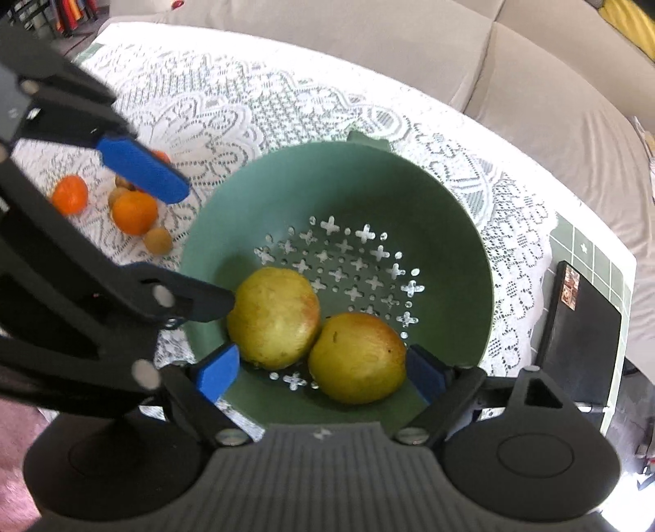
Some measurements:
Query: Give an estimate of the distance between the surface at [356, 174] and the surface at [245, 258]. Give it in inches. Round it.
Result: Close to 4 in.
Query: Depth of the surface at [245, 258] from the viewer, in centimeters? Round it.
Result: The depth is 24 cm.
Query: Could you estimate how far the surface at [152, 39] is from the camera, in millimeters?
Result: I'd say 393 mm.
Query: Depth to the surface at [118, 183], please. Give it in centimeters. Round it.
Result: The camera is 25 cm from the surface at [118, 183].
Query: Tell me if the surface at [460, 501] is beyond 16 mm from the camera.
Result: yep
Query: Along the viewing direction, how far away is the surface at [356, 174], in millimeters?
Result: The surface at [356, 174] sits about 224 mm away.
